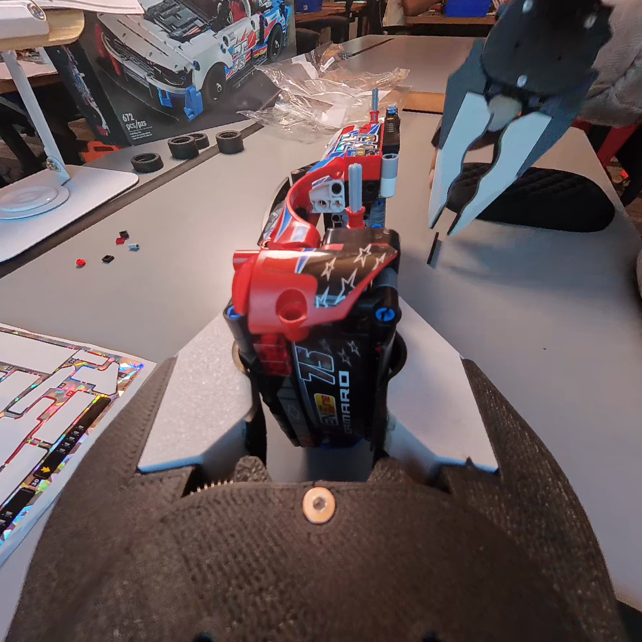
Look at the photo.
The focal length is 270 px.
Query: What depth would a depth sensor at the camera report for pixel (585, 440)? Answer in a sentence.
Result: The camera is 16.1 centimeters from pixel (585, 440).
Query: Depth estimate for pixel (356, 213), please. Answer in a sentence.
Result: The camera is 12.7 centimeters from pixel (356, 213).
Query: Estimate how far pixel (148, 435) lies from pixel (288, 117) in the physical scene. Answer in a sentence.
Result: My estimate is 61.9 centimeters.
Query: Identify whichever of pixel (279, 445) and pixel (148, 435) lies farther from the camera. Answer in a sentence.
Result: The farther one is pixel (279, 445).
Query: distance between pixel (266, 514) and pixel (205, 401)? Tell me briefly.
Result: Somewhere around 3.7 centimeters.
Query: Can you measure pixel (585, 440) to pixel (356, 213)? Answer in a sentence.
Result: That's roughly 19.0 centimeters.
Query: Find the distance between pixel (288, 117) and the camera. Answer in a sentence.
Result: Pixel (288, 117) sits about 51.9 centimeters away.
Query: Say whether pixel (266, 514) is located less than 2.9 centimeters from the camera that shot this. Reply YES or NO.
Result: NO
